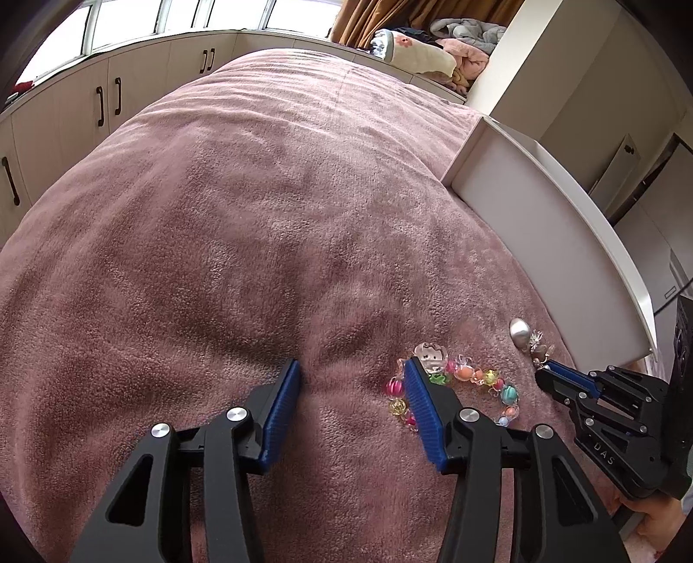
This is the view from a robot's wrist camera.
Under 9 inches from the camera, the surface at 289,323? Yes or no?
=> Yes
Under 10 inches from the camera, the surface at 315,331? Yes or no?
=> Yes
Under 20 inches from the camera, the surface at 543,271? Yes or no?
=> Yes
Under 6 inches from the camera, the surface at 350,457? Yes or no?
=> Yes
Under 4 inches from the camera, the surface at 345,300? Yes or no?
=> No
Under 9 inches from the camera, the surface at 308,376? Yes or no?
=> Yes
